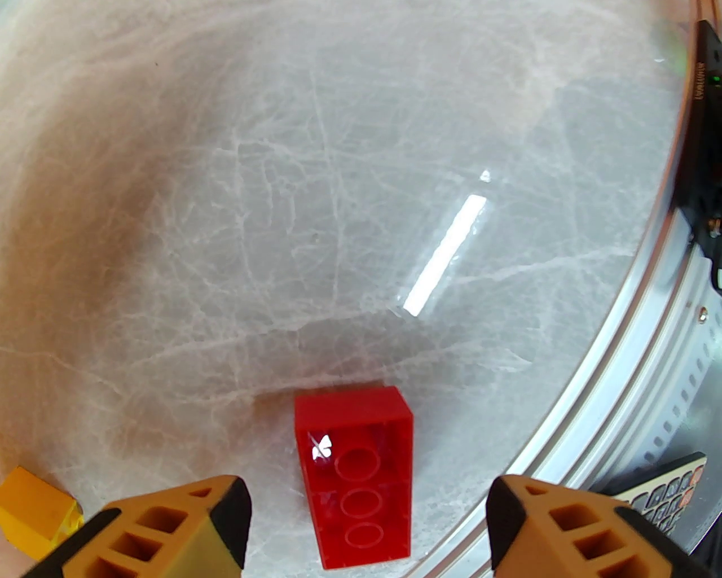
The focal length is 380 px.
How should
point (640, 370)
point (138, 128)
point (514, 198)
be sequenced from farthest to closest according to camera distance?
1. point (640, 370)
2. point (514, 198)
3. point (138, 128)

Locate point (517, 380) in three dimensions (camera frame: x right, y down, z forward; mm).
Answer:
(57, 28, 126)

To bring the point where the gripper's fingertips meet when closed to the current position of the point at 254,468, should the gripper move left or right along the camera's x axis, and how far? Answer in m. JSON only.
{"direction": "left", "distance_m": 0.031}

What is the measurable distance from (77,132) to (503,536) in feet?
0.56

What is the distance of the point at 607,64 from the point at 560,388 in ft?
0.46

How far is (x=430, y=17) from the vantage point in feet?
0.31

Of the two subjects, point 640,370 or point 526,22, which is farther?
point 640,370

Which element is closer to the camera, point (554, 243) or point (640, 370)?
point (554, 243)

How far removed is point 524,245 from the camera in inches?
4.55

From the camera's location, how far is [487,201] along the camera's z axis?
111 millimetres

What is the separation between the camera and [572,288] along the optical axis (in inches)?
4.81

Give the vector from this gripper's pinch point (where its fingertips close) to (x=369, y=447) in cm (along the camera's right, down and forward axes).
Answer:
(0.8, -0.7, 0.5)

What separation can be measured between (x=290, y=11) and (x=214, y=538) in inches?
5.63

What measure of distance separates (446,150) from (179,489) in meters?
0.12

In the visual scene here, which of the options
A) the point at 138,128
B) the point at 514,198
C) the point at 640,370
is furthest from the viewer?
the point at 640,370

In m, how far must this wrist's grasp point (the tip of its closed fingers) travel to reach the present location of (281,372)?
0.04

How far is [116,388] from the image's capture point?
0.10 metres

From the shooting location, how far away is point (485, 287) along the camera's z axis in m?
0.12

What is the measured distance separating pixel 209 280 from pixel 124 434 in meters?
0.07

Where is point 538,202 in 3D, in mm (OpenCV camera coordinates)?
(61, -33, 114)

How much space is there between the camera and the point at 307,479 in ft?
0.32

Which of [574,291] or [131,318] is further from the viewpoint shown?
[574,291]

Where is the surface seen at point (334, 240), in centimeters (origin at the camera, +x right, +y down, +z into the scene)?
(-0.7, -1.7, 10.6)

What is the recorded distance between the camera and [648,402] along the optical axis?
14.5 cm

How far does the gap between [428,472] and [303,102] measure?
132mm

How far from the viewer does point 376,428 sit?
99mm

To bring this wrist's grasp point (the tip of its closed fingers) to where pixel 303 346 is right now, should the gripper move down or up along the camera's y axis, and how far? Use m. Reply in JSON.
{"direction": "up", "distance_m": 0.033}
